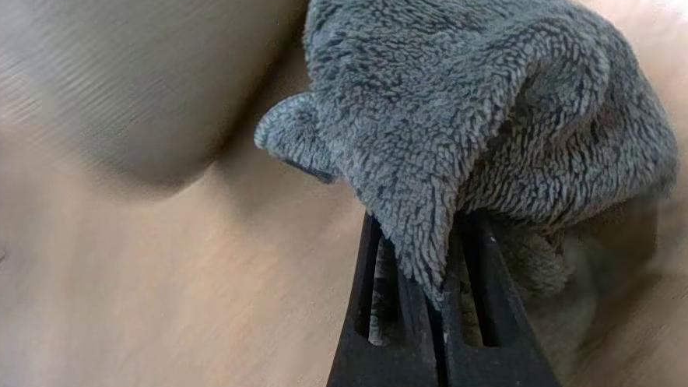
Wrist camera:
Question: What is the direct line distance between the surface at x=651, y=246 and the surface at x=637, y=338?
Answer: 3.6 cm

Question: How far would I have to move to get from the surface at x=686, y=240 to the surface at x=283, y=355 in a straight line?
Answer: 26.3 cm

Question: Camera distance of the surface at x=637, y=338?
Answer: 18.3 cm

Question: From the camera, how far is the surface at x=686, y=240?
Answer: 17.3 cm

